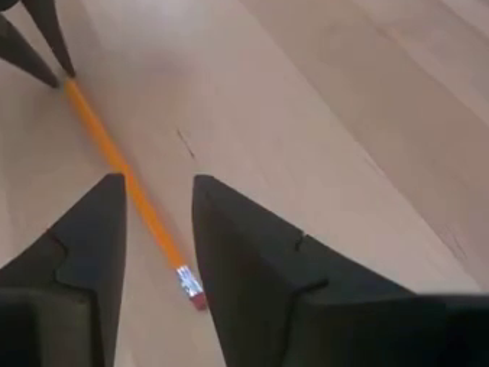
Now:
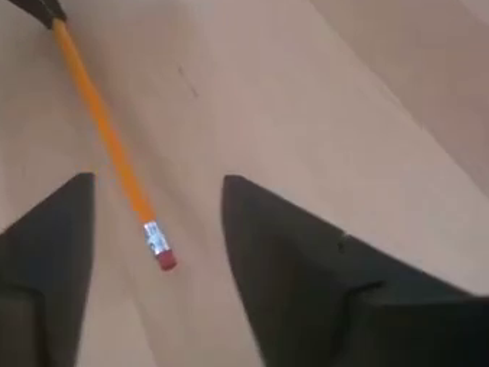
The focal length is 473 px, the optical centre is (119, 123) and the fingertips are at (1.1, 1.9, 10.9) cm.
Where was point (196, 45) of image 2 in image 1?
[195, 109]
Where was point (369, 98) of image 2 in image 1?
[355, 167]
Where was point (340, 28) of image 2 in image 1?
[329, 100]
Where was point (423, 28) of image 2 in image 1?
[403, 102]
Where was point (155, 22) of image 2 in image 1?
[158, 84]
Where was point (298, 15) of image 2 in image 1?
[291, 86]
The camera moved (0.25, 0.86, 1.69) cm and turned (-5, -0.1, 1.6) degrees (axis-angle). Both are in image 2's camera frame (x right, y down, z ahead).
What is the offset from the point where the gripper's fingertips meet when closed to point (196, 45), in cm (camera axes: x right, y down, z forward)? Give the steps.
In image 1: (195, 109)
Lens distortion: small
Corrected for the turn = (195, 109) rotated by (5, 0.1, -1.6) degrees = (195, 65)
Disparity in y = 65 - 45 = 20 px
Pixels from centre = 65 - 123 = -58 px
Depth = (focal length · move down - pixels from centre · move ahead) / disparity = (473 · 0.86 - (-58) · 1.69) / 20 = (406.78 - (-98.02)) / 20 = 504.8 / 20 = 25.2 cm
Right of the camera = (x - centre x) · depth / focal length = (196 - 119) · 25.2 / 473 = 4.1 cm
Down from the camera = (y - centre y) · depth / focal length = (45 - 123) · 25.2 / 473 = -4.2 cm
Offset = (right, down, depth) - fingertips = (4.1, -4.2, 25.2) - (1.1, 1.9, 10.9) = (3.0, -6.1, 14.3) cm
Is that point where the fingertips would close? no
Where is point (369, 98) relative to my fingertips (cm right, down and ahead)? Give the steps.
In image 1: (355, 167)
Lens distortion: small
Corrected for the turn = (355, 167) rotated by (5, 0.1, -1.6) degrees = (356, 119)
Disparity in y = 119 - 98 = 21 px
Pixels from centre = 119 - 123 = -4 px
Depth = (focal length · move down - pixels from centre · move ahead) / disparity = (473 · 0.86 - (-4) · 1.69) / 21 = (406.78 - (-6.76)) / 21 = 413.54 / 21 = 19.7 cm
Right of the camera = (x - centre x) · depth / focal length = (369 - 119) · 19.7 / 473 = 10.4 cm
Down from the camera = (y - centre y) · depth / focal length = (98 - 123) · 19.7 / 473 = -1.0 cm
Offset = (right, down, depth) - fingertips = (10.4, -1.0, 19.7) - (1.1, 1.9, 10.9) = (9.3, -2.9, 8.8) cm
Is that point where the fingertips would close? no
